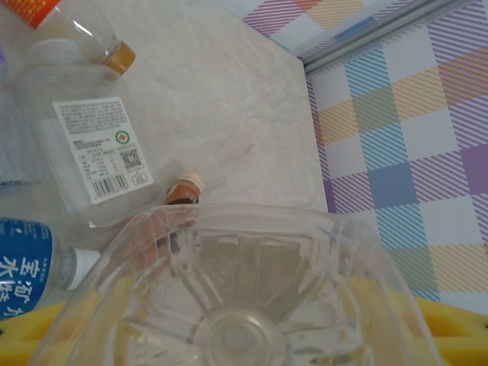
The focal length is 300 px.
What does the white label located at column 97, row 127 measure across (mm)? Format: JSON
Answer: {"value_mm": 57}
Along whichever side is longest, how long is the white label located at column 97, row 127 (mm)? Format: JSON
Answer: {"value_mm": 84}
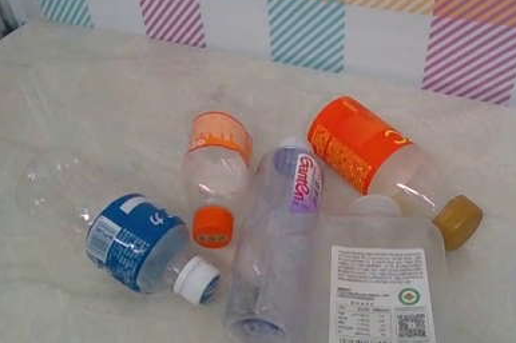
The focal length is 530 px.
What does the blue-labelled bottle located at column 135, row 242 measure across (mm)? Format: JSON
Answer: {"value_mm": 59}
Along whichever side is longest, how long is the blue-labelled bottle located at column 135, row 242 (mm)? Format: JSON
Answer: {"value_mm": 163}
